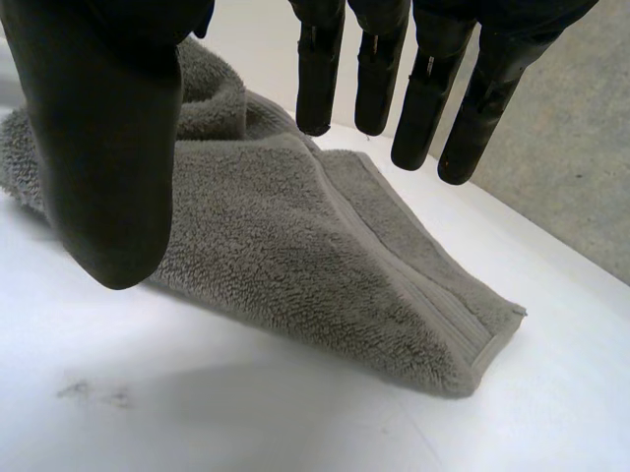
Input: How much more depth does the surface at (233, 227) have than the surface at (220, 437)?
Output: approx. 3.0 inches
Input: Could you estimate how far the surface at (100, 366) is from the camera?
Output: approx. 6.1 inches
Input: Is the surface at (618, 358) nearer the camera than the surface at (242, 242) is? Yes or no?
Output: no
